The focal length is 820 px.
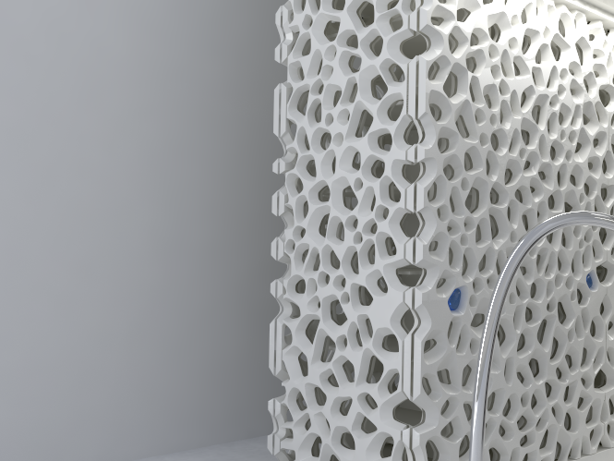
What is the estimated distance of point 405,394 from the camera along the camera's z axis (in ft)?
14.3

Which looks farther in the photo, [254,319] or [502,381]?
[254,319]

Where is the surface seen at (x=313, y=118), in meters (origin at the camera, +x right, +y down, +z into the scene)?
(0.04, -0.68, 5.04)

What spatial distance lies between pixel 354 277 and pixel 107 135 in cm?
206

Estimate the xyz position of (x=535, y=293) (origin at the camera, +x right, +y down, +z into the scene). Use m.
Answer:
(1.47, 0.40, 5.19)

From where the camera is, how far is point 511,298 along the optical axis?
491cm

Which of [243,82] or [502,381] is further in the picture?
[243,82]

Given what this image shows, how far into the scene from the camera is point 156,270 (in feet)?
19.2

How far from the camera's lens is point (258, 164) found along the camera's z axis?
647 centimetres

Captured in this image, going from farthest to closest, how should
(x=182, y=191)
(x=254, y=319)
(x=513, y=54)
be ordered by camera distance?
(x=254, y=319) > (x=182, y=191) > (x=513, y=54)

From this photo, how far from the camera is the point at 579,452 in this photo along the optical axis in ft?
17.7

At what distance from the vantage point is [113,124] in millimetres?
5639

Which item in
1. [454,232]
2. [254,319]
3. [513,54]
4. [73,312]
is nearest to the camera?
[454,232]

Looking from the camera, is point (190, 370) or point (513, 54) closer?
point (513, 54)

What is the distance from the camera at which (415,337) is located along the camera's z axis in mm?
4322

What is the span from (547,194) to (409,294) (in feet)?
4.51

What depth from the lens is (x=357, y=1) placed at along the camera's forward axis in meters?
4.77

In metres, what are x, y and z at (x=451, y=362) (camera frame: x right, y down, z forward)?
(0.80, 0.74, 4.51)

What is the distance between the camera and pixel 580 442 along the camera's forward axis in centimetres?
540

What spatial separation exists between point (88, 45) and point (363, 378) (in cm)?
285

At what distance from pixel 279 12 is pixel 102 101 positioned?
1343 millimetres

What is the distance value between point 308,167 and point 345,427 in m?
1.59

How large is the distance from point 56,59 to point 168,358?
2.17 m
